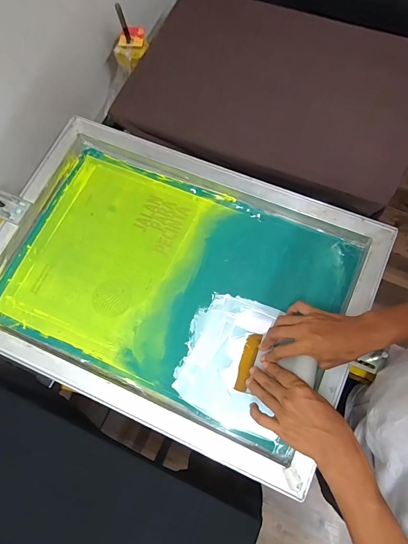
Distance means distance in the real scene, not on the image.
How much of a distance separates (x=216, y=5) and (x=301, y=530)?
1656mm

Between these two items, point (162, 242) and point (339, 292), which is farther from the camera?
point (162, 242)

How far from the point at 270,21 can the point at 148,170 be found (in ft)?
1.60

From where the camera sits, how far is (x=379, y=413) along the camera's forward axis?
34.3cm

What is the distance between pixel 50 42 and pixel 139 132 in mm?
374

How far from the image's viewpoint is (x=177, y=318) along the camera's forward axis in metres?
0.53

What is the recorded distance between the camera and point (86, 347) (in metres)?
0.53

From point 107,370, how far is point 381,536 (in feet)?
1.42

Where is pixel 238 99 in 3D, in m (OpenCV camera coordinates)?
(0.088, -0.395, 0.789)

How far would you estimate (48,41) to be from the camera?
2.852 ft

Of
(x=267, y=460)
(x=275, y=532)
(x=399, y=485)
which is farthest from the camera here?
(x=275, y=532)

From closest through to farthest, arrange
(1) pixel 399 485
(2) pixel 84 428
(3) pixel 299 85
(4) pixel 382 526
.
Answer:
(4) pixel 382 526
(1) pixel 399 485
(2) pixel 84 428
(3) pixel 299 85

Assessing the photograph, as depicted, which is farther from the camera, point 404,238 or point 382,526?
point 404,238

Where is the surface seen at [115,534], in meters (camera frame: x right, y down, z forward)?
(-0.138, 0.408, 0.424)

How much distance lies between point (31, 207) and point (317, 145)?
2.158ft

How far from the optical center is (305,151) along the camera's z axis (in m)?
0.81

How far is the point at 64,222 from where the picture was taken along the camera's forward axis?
625 millimetres

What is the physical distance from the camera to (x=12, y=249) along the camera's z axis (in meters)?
0.61

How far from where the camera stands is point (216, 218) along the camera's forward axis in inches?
23.33

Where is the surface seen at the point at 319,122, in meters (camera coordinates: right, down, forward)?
(0.274, -0.340, 0.756)

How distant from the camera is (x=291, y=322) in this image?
0.42 meters

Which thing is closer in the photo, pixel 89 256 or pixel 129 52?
pixel 89 256

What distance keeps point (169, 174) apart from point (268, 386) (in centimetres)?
44.6
